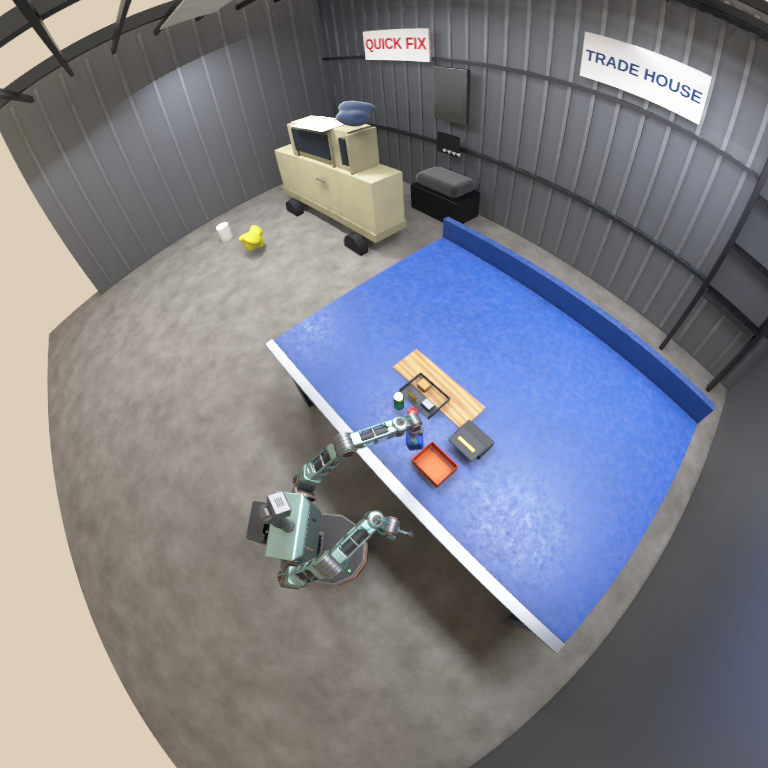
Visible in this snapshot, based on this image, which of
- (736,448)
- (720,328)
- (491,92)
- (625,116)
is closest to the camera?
(736,448)

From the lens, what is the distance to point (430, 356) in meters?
2.476

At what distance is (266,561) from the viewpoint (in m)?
2.584

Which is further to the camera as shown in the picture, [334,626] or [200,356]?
[200,356]

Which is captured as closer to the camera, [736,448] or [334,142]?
[736,448]

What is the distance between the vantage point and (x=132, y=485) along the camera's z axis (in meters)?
2.994

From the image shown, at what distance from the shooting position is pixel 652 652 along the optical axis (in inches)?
51.10

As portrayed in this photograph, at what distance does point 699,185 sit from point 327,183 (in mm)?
4678

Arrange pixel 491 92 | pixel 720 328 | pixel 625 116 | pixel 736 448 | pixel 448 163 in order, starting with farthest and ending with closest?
pixel 448 163 → pixel 491 92 → pixel 720 328 → pixel 625 116 → pixel 736 448

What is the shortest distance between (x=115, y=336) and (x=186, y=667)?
4644mm

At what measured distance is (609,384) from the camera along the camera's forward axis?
2230 millimetres

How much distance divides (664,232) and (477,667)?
4.684 meters

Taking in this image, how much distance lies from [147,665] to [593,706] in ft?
12.098

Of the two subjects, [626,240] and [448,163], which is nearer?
[626,240]

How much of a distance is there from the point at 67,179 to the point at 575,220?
7691 mm

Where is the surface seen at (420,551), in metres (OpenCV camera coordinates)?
(0.292, 1.340, 2.572)

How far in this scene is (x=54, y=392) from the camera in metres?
3.831

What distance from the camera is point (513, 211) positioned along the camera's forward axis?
447.6cm

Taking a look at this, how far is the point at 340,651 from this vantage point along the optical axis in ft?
7.076

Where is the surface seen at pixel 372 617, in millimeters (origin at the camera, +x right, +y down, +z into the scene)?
(-89, 1815, 2304)

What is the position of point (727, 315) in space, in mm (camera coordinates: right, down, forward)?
(3810, -760, 2491)

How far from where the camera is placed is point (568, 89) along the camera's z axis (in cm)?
253.1

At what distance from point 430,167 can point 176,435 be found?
550.2 centimetres
